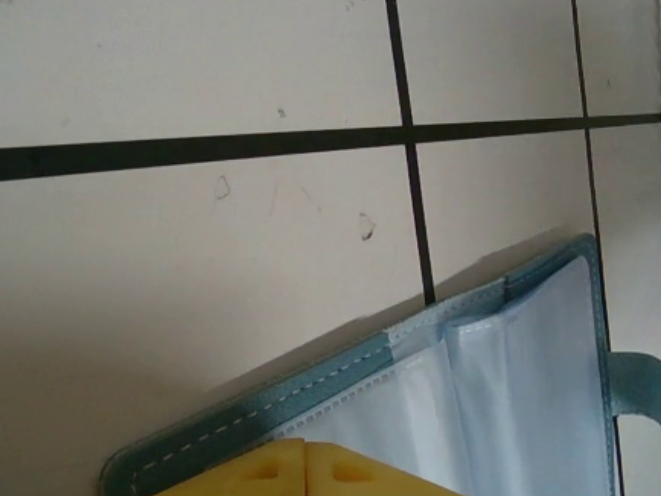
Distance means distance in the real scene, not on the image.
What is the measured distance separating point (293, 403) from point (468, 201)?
72 millimetres

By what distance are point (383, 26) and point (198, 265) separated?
0.07 m

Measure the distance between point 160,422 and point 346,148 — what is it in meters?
0.06

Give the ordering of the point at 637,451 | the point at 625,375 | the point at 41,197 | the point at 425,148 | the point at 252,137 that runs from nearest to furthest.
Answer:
the point at 41,197, the point at 252,137, the point at 425,148, the point at 625,375, the point at 637,451

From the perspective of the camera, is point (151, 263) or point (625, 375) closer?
point (151, 263)

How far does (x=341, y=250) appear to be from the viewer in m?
0.11

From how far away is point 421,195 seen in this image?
0.13 m

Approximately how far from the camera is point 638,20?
24.5 centimetres

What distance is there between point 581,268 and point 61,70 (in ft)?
0.52

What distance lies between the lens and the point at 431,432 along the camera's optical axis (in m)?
0.13

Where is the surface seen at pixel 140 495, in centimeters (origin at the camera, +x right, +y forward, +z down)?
(-2.6, 8.1, 3.4)

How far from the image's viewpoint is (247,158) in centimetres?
9.8

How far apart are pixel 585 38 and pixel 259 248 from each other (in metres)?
0.16

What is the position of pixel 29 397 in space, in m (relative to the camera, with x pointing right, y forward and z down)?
(-0.037, 0.071, 0.018)

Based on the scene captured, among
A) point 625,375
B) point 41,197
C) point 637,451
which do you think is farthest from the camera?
point 637,451

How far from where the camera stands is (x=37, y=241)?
0.07 meters

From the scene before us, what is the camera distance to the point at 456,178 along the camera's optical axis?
144 millimetres

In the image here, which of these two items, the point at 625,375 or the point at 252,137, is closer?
the point at 252,137

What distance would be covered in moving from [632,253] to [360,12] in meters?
0.16

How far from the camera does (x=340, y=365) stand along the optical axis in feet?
0.35

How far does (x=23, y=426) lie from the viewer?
71mm

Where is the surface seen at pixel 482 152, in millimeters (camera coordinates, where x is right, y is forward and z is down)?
(38, 153, -24)
